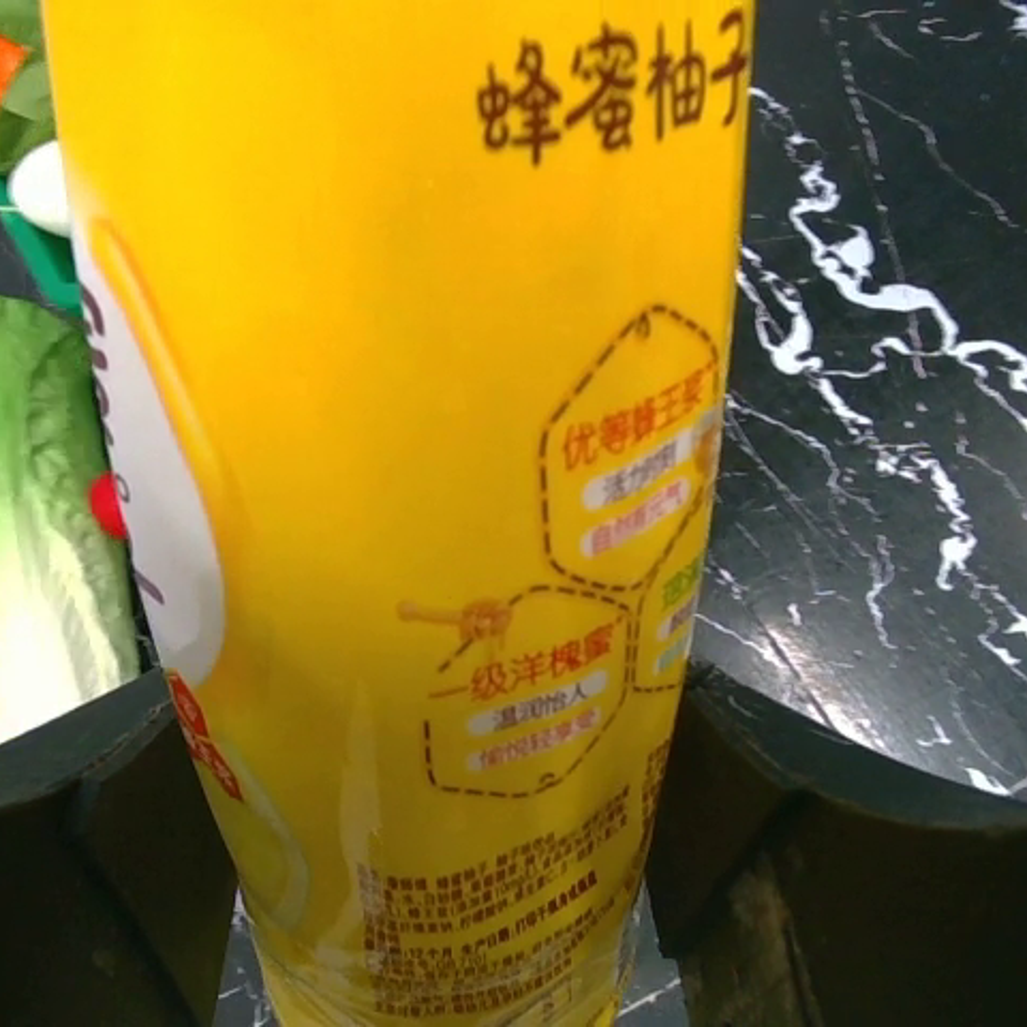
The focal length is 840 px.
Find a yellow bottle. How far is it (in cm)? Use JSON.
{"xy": [405, 251], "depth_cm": 5.5}
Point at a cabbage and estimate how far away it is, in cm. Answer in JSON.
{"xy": [31, 578], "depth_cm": 34.6}
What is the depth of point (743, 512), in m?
0.338
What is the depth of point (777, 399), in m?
0.343
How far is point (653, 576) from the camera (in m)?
0.076
